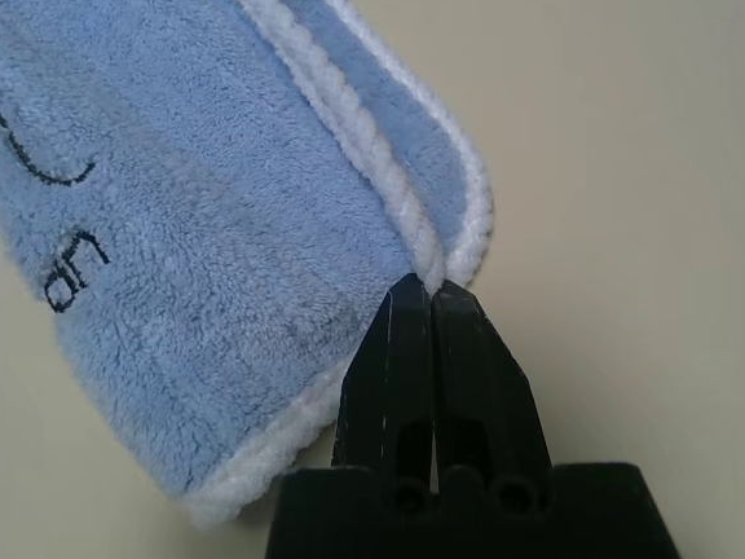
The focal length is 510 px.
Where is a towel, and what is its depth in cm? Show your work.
Position in the image: (211, 171)
Endpoints: (31, 291), (352, 10)
Span in the image = √((352 − 31)² + (291 − 10)²) = 427 px
Actual span ≈ 11.4 cm
Distance = focal length × actual span ÷ span in the image = 510 × 11.4 ÷ 427 = 13.6 cm
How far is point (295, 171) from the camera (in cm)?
13.8
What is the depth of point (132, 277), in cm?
12.2
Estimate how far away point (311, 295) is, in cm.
12.6
